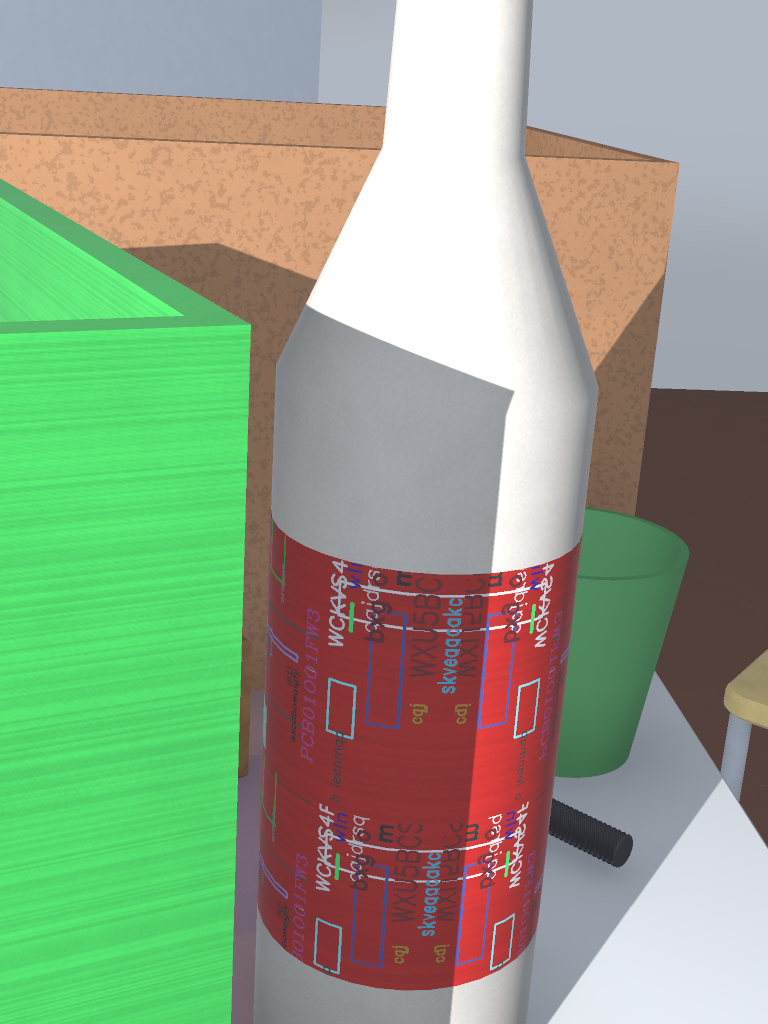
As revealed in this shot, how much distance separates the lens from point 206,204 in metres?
0.503

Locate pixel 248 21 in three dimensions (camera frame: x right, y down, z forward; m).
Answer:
(-0.520, -1.882, 5.300)

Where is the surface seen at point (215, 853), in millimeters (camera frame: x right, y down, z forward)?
(-28, 57, 229)

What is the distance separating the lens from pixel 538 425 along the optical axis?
298 millimetres

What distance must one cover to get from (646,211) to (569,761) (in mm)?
215

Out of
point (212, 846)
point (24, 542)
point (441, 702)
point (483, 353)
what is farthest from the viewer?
point (441, 702)

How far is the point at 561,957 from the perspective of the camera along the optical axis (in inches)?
16.50

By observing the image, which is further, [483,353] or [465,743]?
[465,743]

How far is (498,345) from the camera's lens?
0.294 metres

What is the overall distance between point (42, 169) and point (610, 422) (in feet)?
0.800

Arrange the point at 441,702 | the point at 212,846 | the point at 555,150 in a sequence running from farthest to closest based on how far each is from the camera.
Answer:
the point at 555,150 > the point at 441,702 > the point at 212,846

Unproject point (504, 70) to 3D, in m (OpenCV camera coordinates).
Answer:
(0.025, -0.093, 0.292)

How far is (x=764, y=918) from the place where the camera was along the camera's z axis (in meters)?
0.444

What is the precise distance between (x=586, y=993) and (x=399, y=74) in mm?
264

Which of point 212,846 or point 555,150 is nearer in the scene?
point 212,846

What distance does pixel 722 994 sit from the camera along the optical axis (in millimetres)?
407

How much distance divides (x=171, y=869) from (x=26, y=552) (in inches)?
2.45

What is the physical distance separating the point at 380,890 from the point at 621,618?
190mm

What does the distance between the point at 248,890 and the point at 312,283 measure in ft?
0.731

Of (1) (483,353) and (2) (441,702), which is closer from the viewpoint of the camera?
(1) (483,353)

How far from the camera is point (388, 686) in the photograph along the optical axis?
0.312 metres

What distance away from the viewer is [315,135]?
2.592 ft

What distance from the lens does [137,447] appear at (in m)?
0.200
